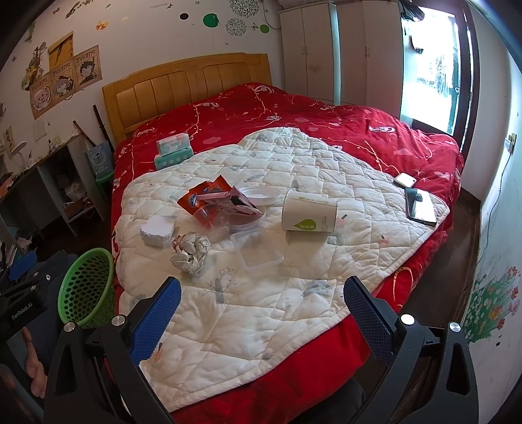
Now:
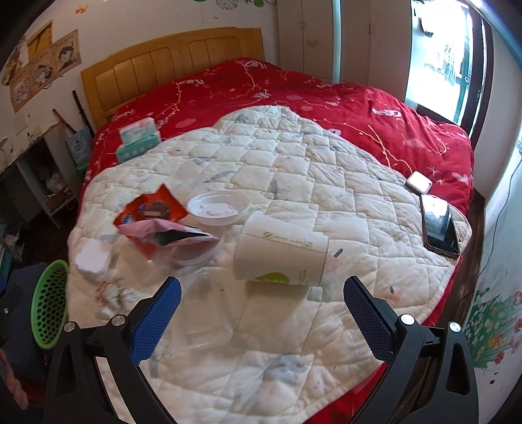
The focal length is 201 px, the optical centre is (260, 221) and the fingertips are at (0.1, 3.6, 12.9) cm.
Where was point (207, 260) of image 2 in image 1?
[255, 226]
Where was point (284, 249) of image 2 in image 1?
[312, 205]
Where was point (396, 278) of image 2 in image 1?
[384, 230]
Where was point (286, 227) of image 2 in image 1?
[312, 195]
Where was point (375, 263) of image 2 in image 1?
[369, 223]
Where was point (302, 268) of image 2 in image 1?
[323, 215]
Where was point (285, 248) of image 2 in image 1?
[313, 205]
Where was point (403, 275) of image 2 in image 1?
[389, 229]
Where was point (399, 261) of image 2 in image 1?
[386, 223]
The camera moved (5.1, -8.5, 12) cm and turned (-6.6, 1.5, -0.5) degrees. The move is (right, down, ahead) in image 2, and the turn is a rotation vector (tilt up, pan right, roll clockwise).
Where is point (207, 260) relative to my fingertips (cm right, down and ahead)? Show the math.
In image 1: (255, 226)
Lens distortion: small
Without the rotation = (255, 226) rotated by (6.6, -1.5, 0.5) degrees = (250, 203)
Disparity in y = 203 - 260 = -57 px
Pixels from centre = 203 - 221 = -18 px
Depth = (focal length × move down - pixels from centre × move ahead) / disparity = (201 × (-8.5) - (-18) × 12) / (-57) = (-1708.5 - (-216)) / (-57) = -1492.5 / (-57) = 26.2 cm
Right of the camera ≈ -7.1 cm
Down from the camera ≈ 5.2 cm
Offset = (right, down, depth) - fingertips = (-7.1, 5.2, 26.2) - (0.1, 3.6, 12.9) = (-7.2, 1.6, 13.3) cm
If I closed now, would that point be between the fingertips? no
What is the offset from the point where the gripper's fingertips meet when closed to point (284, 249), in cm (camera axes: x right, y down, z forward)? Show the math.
In image 1: (312, 205)
Lens distortion: small
Without the rotation = (312, 205) rotated by (6.6, -1.5, 0.5) degrees = (307, 182)
Disparity in y = 182 - 249 = -67 px
Pixels from centre = 182 - 221 = -39 px
Depth = (focal length × move down - pixels from centre × move ahead) / disparity = (201 × (-8.5) - (-39) × 12) / (-67) = (-1708.5 - (-468)) / (-67) = -1240.5 / (-67) = 18.5 cm
Right of the camera = (x - centre x) × depth / focal length = (284 - 260) × 18.5 / 201 = 2.2 cm
Down from the camera = (y - centre y) × depth / focal length = (249 - 221) × 18.5 / 201 = 2.6 cm
Offset = (right, down, depth) - fingertips = (2.2, 2.6, 18.5) - (0.1, 3.6, 12.9) = (2.1, -1.0, 5.6) cm
If I closed now, would that point be between the fingertips? no
